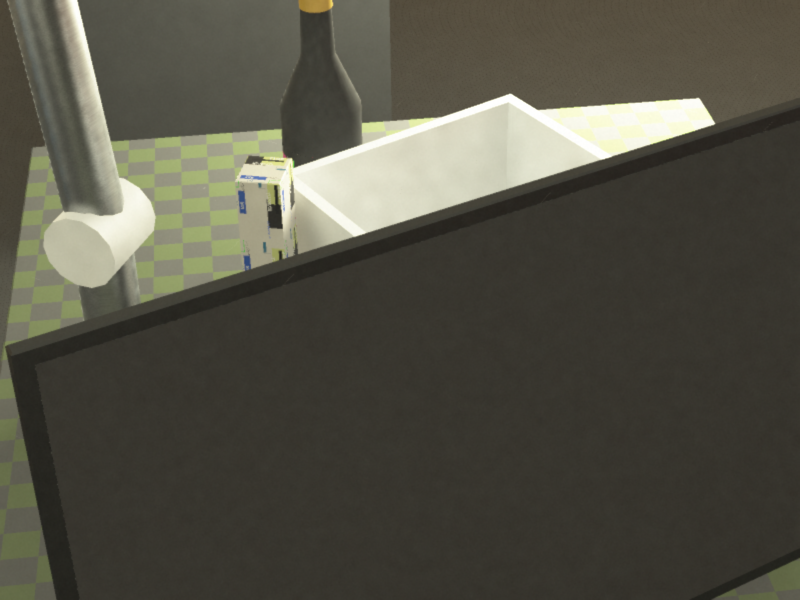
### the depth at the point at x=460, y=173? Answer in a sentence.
The camera is separated from the point at x=460, y=173 by 1.46 meters.

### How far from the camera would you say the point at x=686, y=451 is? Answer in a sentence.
The point at x=686, y=451 has a depth from the camera of 0.90 meters.

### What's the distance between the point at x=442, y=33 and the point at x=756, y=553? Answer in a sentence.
A string stretched from the point at x=442, y=33 to the point at x=756, y=553 would measure 2.50 meters.

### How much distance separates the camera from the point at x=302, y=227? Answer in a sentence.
The estimated depth of the point at x=302, y=227 from the camera is 1.34 meters.

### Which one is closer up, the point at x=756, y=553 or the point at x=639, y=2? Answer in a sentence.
For the point at x=756, y=553 versus the point at x=639, y=2, closer to the camera is the point at x=756, y=553.

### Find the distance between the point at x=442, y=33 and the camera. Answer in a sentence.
The point at x=442, y=33 sits 3.37 meters from the camera.

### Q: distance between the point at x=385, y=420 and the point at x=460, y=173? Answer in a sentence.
Between the point at x=385, y=420 and the point at x=460, y=173, the distance is 0.72 meters.

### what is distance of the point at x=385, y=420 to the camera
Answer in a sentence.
The point at x=385, y=420 lies at roughly 0.76 meters from the camera.

